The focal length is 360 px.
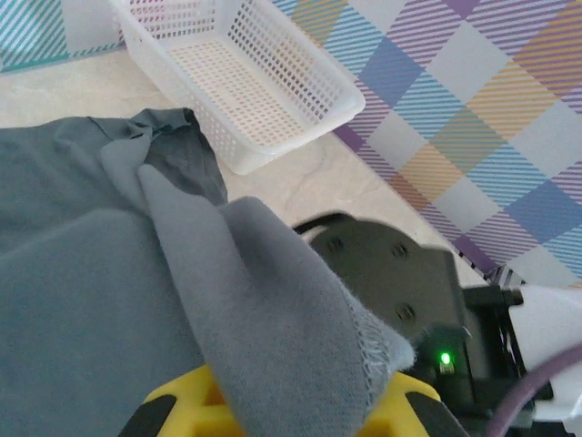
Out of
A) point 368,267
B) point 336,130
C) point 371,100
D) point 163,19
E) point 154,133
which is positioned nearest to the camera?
point 368,267

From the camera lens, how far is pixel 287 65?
62.9 centimetres

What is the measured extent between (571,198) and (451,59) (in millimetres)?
283

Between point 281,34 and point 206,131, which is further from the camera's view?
point 281,34

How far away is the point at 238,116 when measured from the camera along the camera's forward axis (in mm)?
579

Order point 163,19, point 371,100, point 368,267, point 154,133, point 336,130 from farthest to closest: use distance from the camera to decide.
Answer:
point 336,130 → point 371,100 → point 163,19 → point 154,133 → point 368,267

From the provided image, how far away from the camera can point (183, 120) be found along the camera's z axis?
482 millimetres

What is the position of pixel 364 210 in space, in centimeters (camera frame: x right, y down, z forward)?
(12.9, -1.5, 59.0)

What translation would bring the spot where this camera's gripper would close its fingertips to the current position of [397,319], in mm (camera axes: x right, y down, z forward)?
(41, 2, 41)

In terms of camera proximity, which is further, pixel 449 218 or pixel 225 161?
pixel 449 218

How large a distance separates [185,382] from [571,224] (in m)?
0.686

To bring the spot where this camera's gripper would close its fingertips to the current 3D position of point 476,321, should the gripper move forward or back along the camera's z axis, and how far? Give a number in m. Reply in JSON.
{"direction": "forward", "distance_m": 0.106}

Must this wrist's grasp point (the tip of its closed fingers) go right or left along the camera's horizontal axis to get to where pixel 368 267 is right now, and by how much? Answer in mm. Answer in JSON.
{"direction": "right", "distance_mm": 33}

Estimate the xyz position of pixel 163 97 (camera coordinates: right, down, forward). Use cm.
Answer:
(-18.7, -18.6, 54.3)

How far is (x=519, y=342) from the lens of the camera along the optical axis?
0.184m

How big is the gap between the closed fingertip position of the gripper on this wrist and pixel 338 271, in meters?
0.056

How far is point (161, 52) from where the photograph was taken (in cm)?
44.1

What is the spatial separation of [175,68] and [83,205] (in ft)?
0.644

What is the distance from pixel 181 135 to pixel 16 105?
20.1cm

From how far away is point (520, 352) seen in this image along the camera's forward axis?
0.182 metres

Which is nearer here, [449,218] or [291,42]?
[291,42]

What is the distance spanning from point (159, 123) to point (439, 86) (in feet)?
1.450

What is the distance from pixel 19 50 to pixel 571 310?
64.4 centimetres

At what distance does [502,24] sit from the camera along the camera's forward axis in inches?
19.33

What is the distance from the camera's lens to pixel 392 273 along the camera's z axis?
144mm

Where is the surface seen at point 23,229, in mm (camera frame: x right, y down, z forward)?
(-262, 10, 353)

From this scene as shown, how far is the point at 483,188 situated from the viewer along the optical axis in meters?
0.618
